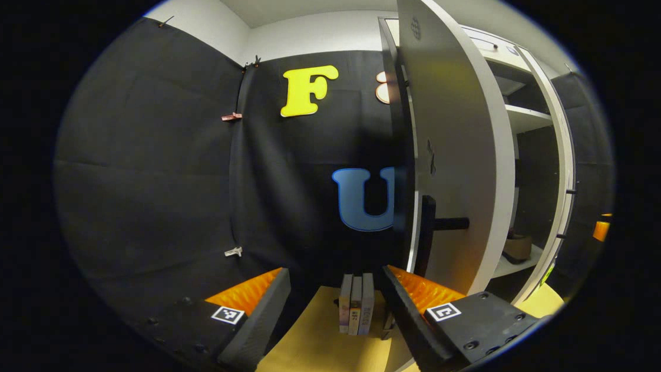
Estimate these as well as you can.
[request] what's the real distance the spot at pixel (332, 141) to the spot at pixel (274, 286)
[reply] 754 mm.
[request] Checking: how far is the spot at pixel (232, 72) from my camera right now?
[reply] 710 mm.
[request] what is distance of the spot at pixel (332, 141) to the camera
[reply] 801 mm.
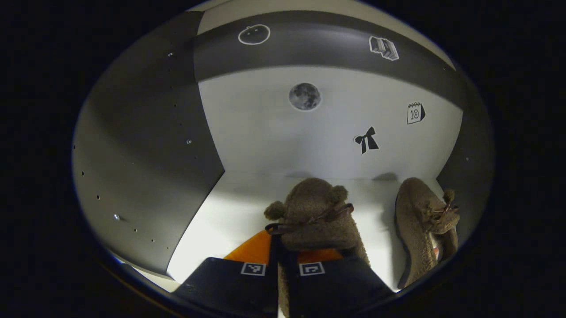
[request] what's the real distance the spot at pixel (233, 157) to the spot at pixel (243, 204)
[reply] 93 mm.
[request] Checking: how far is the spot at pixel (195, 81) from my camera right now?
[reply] 152 mm.
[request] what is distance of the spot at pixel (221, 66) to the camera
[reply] 132 mm.
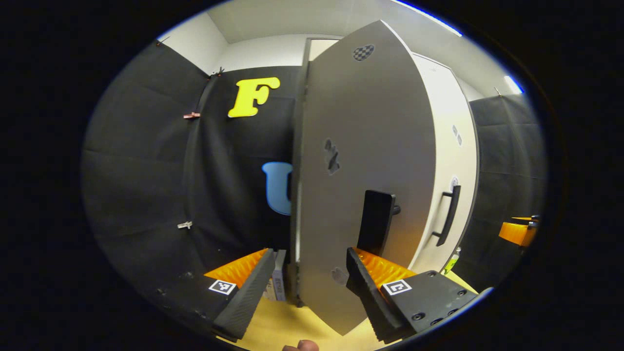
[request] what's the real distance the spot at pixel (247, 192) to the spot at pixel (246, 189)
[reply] 20 mm.
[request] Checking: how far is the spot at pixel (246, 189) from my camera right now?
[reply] 784 mm.
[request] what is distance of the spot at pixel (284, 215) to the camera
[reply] 817 mm.
